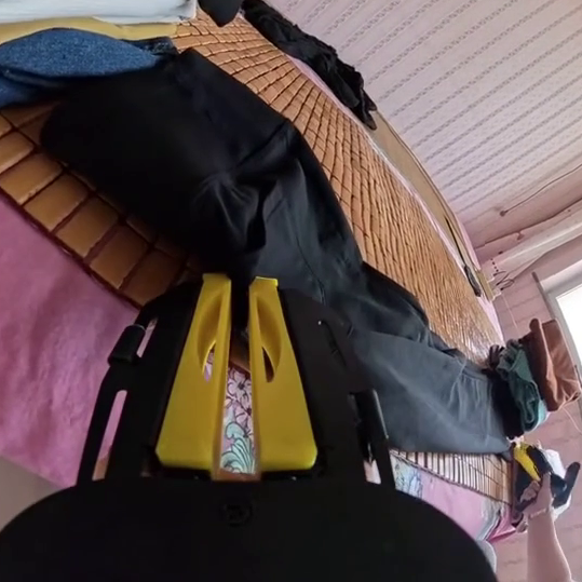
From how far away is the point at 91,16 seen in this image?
12.1 centimetres

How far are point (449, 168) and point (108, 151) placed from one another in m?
2.622

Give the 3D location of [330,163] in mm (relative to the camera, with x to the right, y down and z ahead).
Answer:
(80, -238, 546)

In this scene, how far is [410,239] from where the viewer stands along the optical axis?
76.9 cm

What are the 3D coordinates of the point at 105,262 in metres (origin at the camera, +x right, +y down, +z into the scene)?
(-0.114, -0.017, 0.165)

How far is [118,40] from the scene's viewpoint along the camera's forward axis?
0.501 feet

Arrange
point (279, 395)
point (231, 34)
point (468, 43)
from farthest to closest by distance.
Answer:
point (468, 43) → point (231, 34) → point (279, 395)

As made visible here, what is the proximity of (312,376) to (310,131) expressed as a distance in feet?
1.889

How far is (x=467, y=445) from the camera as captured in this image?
18.96 inches

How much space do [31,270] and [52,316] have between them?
30 mm

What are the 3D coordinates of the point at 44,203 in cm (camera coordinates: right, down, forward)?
(-15.1, -5.4, 14.4)

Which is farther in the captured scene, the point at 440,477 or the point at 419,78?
the point at 419,78

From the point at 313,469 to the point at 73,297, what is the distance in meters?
0.157

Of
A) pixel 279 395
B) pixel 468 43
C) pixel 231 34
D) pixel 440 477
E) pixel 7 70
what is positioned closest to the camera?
pixel 279 395

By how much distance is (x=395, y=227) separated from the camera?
696mm

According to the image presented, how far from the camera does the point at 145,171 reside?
16.4 cm

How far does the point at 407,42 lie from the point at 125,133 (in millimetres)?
2262

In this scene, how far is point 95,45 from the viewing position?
136 mm

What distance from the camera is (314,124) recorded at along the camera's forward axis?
1.943ft

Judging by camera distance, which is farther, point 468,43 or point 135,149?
point 468,43

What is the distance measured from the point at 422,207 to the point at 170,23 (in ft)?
3.880

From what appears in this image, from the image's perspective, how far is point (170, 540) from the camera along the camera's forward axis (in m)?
0.041

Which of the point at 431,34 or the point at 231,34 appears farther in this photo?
the point at 431,34
